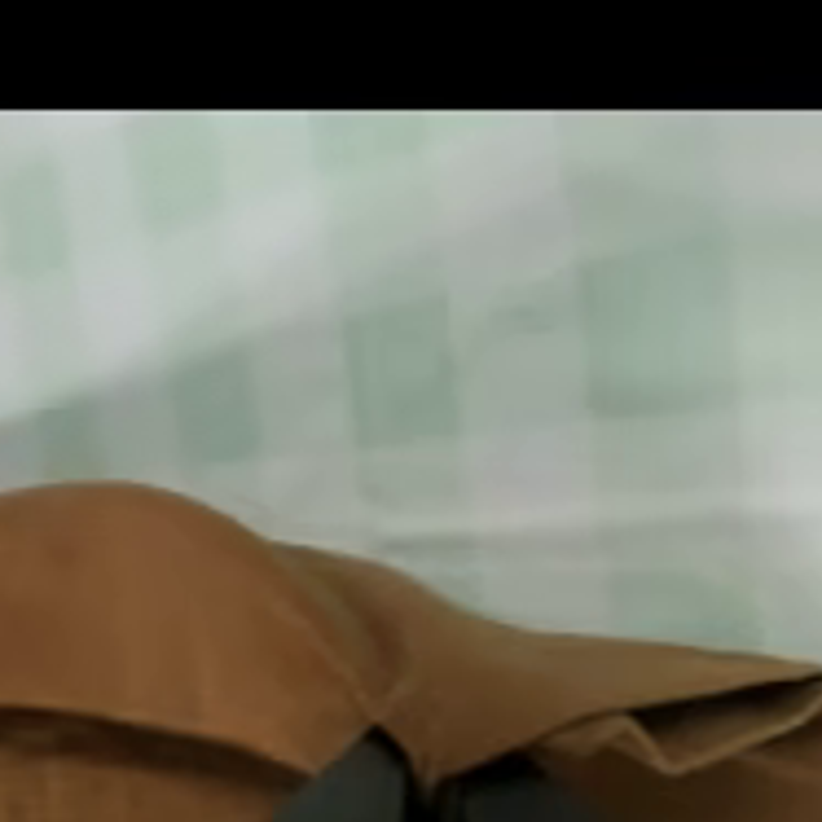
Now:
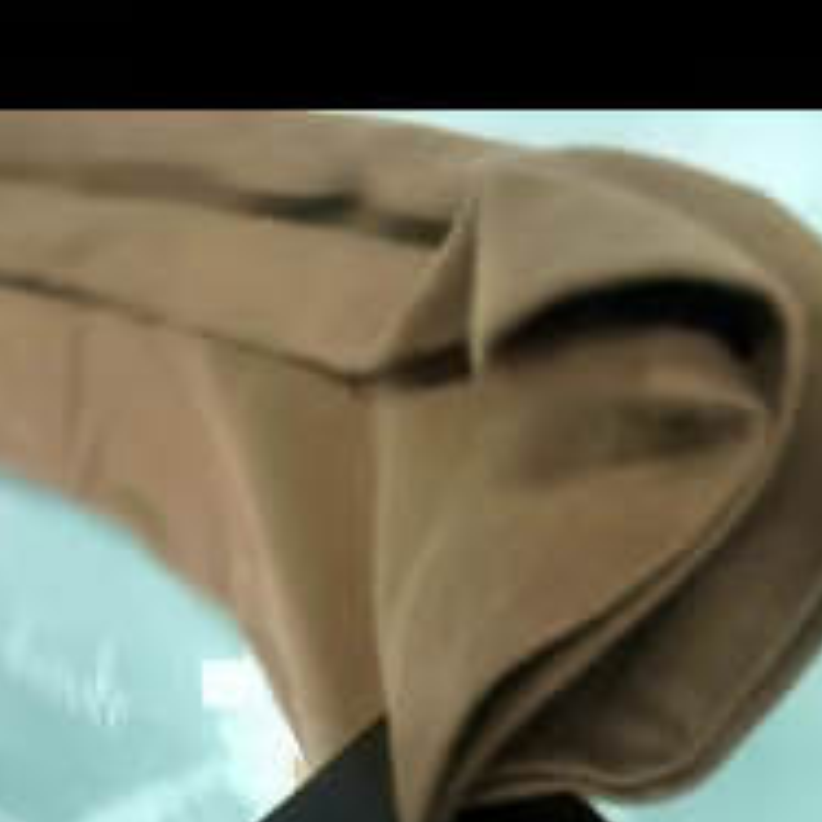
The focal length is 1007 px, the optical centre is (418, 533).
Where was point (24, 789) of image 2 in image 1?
out of view
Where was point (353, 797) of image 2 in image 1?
on the gripper
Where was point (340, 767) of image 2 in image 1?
on the gripper
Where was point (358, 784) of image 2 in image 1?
on the gripper
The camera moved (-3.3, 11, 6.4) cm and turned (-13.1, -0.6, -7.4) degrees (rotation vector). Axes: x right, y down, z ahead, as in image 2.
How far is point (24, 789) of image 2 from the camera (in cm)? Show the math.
Match in image 1: out of view, so can't triangulate
Depth ~ 55.8 cm
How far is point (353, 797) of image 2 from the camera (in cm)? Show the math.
Match in image 1: it moves with the camera, so can't triangulate
Depth ~ 14.7 cm
